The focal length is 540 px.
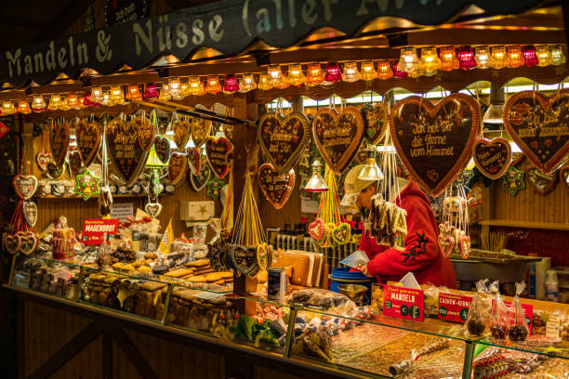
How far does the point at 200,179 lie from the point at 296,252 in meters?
4.71

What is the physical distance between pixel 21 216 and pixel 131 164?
2.07 m

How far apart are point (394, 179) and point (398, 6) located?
5.87ft

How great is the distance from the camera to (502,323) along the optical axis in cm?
300

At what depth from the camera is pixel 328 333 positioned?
318 cm

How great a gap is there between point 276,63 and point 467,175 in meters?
1.94

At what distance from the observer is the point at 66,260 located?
5.39 meters

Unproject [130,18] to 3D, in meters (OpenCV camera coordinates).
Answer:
(-1.31, -1.46, 4.59)

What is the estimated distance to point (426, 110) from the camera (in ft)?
9.80

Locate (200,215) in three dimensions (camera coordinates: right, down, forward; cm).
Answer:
(-153, 47, 983)

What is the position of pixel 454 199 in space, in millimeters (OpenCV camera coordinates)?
(1332, 77, 4242)

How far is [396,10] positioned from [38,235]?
5.26 metres

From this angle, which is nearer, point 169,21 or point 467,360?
point 467,360

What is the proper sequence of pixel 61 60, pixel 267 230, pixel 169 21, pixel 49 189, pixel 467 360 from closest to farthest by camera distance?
pixel 467 360 < pixel 169 21 < pixel 61 60 < pixel 49 189 < pixel 267 230

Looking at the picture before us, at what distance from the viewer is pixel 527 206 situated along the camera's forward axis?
8.31 meters

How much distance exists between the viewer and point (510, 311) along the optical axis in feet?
10.3

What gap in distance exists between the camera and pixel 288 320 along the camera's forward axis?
10.9ft

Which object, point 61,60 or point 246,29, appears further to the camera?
point 61,60

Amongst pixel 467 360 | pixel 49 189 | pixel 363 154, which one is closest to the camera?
pixel 467 360

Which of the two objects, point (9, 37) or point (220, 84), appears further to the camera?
point (9, 37)

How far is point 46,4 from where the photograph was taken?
5.36 m

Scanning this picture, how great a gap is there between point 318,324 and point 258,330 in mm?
505

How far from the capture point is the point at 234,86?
3.74 meters
